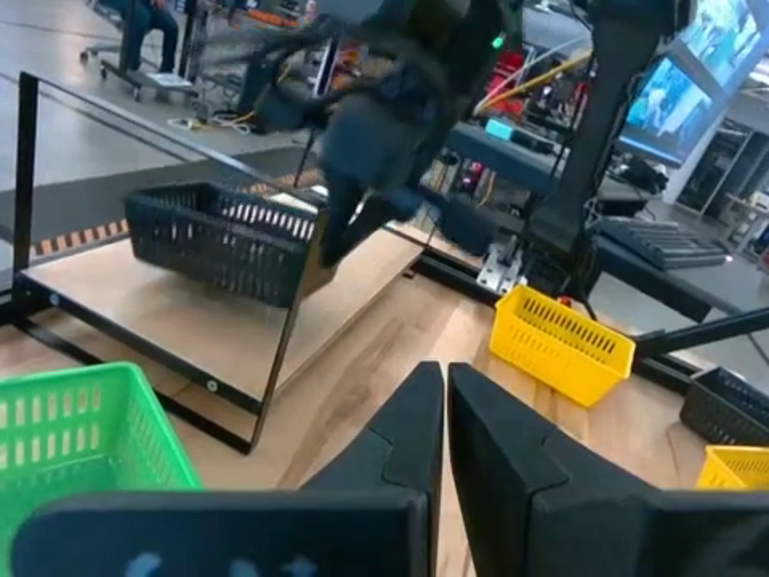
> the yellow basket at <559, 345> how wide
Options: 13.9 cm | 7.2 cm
13.9 cm
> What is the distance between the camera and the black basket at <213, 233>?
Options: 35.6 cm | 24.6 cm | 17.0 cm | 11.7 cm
35.6 cm
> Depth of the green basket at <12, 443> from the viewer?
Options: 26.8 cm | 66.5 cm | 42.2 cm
26.8 cm
